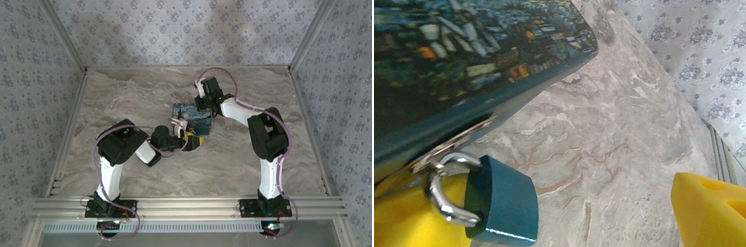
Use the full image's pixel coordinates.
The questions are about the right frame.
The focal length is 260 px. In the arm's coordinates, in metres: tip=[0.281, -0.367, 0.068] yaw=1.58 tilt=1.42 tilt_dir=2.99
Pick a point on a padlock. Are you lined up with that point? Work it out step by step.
Padlock: at (504, 201)
Spot straight below the gripper: (488, 228)
Gap right in the picture ≈ -0.024 m (as if seen from straight overhead; perspective puts the point's pixel right of the landing spot)
Gap up in the picture ≈ -0.015 m (as if seen from straight overhead; perspective puts the point's pixel above the landing spot)
Picture right, in the arm's axes = (cos(yaw), sin(yaw)) = (cos(1.58), sin(1.58)) = (-0.009, 1.000)
Picture up, in the arm's axes = (-sin(yaw), cos(yaw)) = (-1.000, -0.009)
Move = gap right · picture right + gap up · picture up = -0.024 · (-0.009, 1.000) + (-0.015) · (-1.000, -0.009) = (0.015, -0.024) m
Goal = tip + move = (0.281, -0.367) + (0.015, -0.024) = (0.296, -0.391) m
Length of the move = √(0.015² + (-0.024)²) = 0.028 m
Lined up (within 0.02 m)? 0.028 ≥ 0.02, so no
